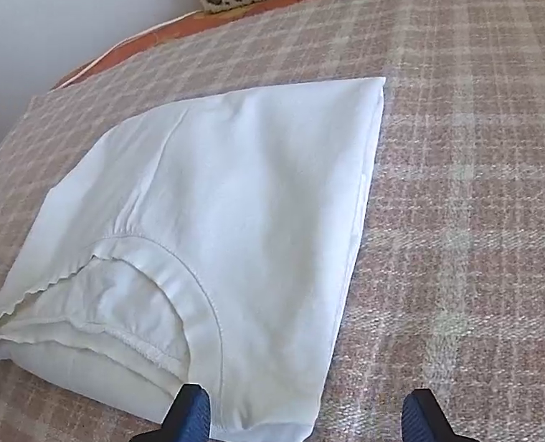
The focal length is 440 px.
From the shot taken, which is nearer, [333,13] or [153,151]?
[153,151]

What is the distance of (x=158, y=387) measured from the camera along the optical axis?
18.3cm

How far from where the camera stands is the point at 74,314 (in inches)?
8.39

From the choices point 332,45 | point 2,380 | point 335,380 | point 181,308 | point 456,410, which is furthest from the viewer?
point 332,45

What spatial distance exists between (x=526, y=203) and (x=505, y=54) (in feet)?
0.436

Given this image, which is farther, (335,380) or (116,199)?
(116,199)

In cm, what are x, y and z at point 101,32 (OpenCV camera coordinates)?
(-30.3, -34.2, 69.5)

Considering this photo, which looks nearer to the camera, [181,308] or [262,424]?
[262,424]

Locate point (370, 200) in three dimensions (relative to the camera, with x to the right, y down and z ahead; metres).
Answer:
(0.049, -0.011, 0.221)

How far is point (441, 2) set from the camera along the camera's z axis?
1.064 feet

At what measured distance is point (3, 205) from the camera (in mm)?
446

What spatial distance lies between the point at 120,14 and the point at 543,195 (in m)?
0.693

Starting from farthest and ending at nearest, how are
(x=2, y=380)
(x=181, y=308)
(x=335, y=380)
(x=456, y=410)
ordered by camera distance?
(x=2, y=380)
(x=181, y=308)
(x=335, y=380)
(x=456, y=410)

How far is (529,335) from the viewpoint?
15.0cm

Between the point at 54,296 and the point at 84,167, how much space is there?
152 mm

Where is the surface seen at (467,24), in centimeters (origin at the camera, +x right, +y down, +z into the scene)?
(14.3, -15.5, 29.1)

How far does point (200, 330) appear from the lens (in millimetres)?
188

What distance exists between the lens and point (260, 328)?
0.183 m

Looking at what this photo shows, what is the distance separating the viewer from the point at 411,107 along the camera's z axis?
25.4 centimetres

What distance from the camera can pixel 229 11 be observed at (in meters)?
0.498

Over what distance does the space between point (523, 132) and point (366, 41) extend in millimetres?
154

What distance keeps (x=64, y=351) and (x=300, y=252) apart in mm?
133

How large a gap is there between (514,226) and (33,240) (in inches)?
12.08
